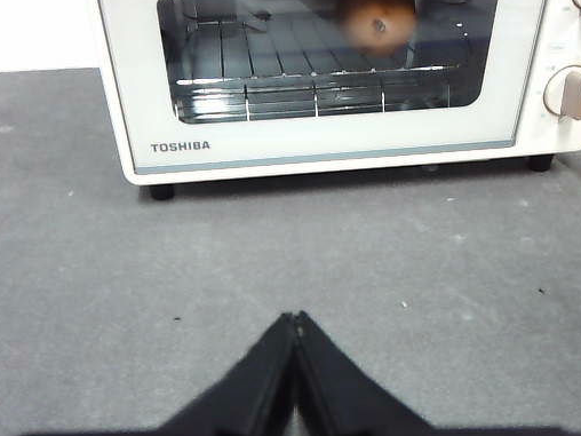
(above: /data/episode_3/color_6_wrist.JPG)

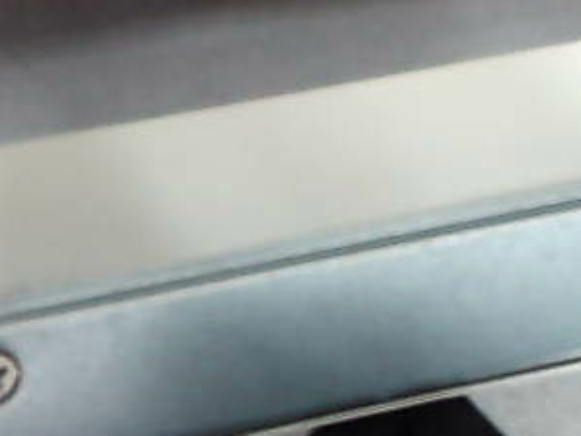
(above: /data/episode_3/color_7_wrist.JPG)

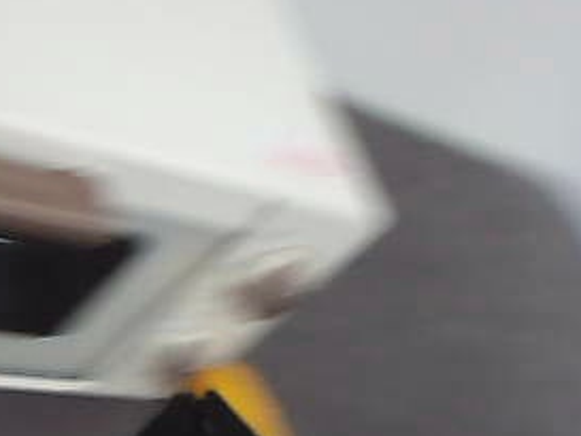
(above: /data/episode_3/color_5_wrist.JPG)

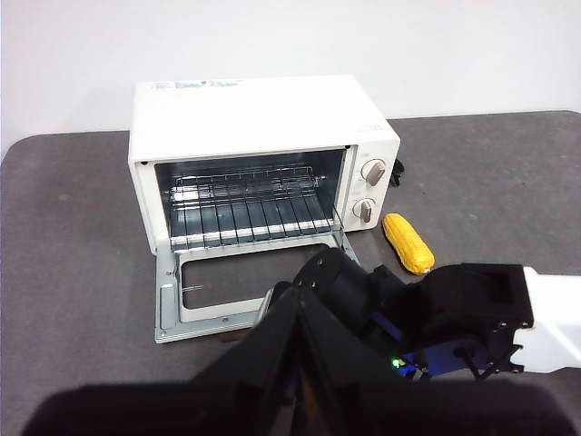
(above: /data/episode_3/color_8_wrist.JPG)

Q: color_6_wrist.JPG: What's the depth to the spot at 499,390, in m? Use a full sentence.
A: Relative to the camera, the spot at 499,390 sits at a depth of 0.251 m.
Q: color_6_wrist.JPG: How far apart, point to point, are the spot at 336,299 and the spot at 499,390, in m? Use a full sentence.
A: The distance separating the spot at 336,299 and the spot at 499,390 is roughly 0.100 m.
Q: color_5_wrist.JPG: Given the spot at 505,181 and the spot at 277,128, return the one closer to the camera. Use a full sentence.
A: Between the spot at 505,181 and the spot at 277,128, the one more in the foreground is the spot at 277,128.
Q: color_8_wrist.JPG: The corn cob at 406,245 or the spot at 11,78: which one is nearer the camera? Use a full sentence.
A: When the corn cob at 406,245 and the spot at 11,78 are compared by distance to the camera, the closer is the corn cob at 406,245.
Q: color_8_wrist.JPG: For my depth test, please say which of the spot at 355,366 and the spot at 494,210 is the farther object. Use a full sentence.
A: Of the spot at 355,366 and the spot at 494,210, the camera is farther from the spot at 494,210.
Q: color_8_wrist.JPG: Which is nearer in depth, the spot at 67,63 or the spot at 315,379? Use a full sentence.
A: In the comparison between the spot at 67,63 and the spot at 315,379, the closer to the camera is the spot at 315,379.
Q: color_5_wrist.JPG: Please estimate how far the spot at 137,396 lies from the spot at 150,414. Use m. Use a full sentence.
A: The actual distance between the spot at 137,396 and the spot at 150,414 is close to 0.047 m.
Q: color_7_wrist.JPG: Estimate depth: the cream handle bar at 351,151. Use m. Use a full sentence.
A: The cream handle bar at 351,151 appears at a camera distance of 0.133 m.
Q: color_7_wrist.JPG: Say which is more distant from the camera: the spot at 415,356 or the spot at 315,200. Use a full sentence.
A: Out of the spot at 415,356 and the spot at 315,200, the one further from the camera is the spot at 315,200.
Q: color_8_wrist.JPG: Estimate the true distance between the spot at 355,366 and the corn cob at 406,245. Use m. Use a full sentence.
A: distance from the spot at 355,366 to the corn cob at 406,245 is roughly 0.596 m
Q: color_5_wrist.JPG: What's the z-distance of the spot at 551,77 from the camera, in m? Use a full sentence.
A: The range from the camera to the spot at 551,77 is 1.055 m.
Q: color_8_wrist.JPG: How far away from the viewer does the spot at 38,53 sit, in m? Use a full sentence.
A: Looking through the camera, the spot at 38,53 is about 0.770 m away.
